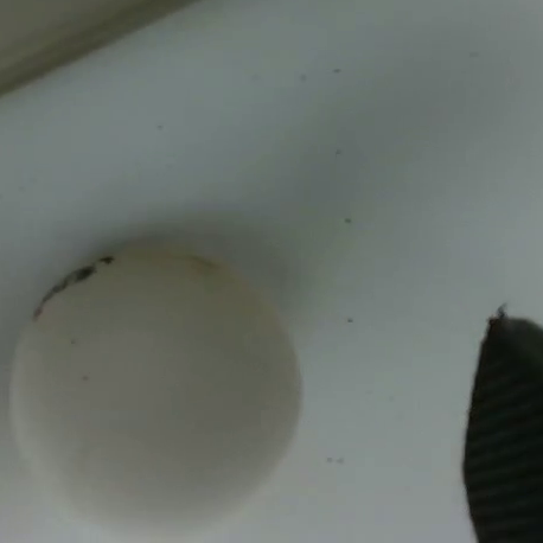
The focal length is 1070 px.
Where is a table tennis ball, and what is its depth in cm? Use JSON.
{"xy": [158, 384], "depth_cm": 15.8}
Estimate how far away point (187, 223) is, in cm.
17.4
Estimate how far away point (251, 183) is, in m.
0.178
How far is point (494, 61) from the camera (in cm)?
18.9
